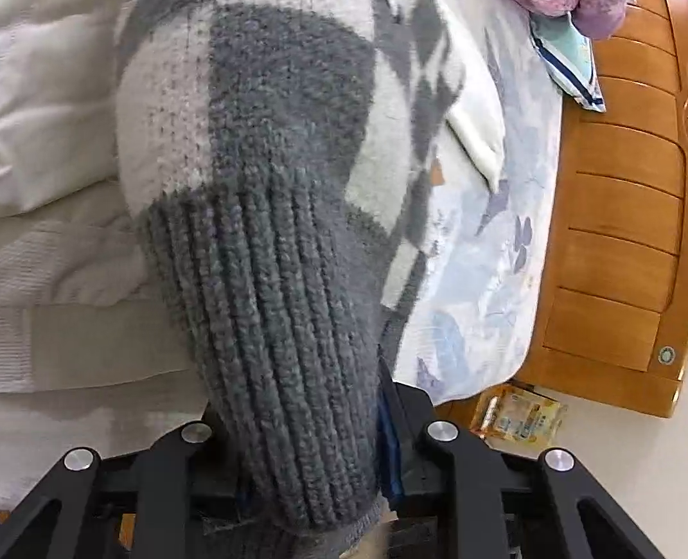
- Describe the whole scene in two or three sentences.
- A black gripper is at the ribbed end of a grey and off-white knitted garment with a checked pattern. Behind it is a bed with a pale patterned sheet and a wooden headboard, and beige fabric fills the left side. Part of something pink and a light blue item with a dark stripe can be seen near the top right.
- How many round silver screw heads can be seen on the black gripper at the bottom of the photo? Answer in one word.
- Four
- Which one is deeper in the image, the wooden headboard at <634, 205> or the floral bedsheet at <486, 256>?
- the wooden headboard
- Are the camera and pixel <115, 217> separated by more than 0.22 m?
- no
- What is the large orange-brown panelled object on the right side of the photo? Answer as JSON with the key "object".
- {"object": "headboard"}
